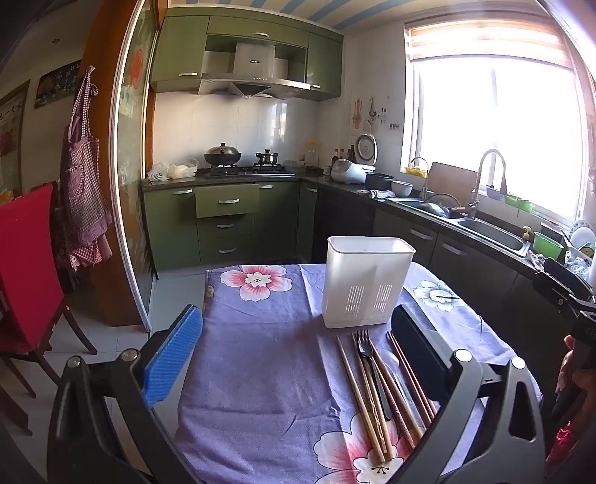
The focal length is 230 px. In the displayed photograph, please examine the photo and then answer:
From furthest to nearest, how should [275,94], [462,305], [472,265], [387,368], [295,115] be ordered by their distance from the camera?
[295,115], [275,94], [472,265], [462,305], [387,368]

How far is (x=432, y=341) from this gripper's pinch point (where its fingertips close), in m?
0.079

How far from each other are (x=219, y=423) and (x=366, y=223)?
47.54 inches

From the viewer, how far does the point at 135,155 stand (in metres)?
1.213

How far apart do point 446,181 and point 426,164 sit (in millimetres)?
243

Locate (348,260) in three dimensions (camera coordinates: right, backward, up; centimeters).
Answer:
(7.8, -33.1, -2.5)

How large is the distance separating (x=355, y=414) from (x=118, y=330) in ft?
4.987

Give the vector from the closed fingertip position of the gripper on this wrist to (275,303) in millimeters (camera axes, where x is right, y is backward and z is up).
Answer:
(-42, -324, -87)

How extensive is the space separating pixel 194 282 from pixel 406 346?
6.114ft

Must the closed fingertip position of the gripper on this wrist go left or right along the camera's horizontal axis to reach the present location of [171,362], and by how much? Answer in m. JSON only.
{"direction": "left", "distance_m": 0.049}

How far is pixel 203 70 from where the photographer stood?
1566mm

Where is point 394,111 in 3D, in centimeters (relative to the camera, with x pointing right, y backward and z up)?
(79.1, -150.1, 106.5)

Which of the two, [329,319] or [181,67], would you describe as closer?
[329,319]

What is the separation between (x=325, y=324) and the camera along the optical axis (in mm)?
394

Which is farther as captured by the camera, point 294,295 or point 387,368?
point 294,295

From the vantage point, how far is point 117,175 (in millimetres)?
812

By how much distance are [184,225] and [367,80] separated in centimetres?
201.7

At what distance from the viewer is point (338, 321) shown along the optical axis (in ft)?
1.261

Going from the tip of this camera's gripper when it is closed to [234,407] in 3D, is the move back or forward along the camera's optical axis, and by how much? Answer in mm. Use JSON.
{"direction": "forward", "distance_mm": 103}

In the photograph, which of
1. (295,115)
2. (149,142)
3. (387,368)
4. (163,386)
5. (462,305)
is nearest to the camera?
(163,386)

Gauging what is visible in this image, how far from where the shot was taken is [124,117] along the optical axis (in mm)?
877

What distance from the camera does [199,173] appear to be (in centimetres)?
179.4

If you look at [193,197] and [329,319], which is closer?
[329,319]

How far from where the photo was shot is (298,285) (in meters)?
0.518

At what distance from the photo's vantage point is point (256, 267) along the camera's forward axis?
0.585 m

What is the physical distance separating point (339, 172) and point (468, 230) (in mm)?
1044

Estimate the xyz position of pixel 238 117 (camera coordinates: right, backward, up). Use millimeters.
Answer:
(-563, -1944, 1227)
